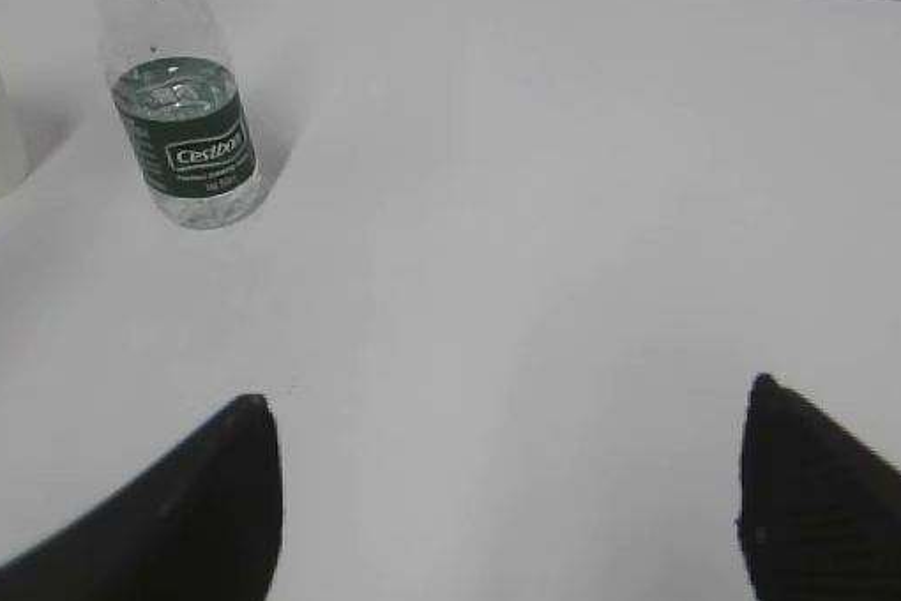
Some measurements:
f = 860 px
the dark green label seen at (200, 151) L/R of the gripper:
left
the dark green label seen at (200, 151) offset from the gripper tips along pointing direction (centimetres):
34.4
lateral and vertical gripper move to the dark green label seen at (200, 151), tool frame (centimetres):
15.7 left, then 5.9 down
